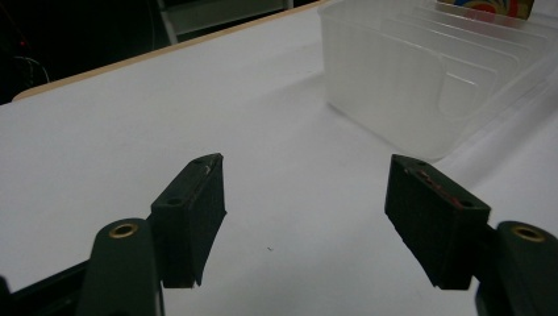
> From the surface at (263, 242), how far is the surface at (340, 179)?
It's about 7.9 centimetres.
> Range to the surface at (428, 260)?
Somewhere near 8.0 centimetres.
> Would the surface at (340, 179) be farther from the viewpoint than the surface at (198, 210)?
yep
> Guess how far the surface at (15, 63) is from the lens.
The camera is 134.5 centimetres from the surface at (15, 63).
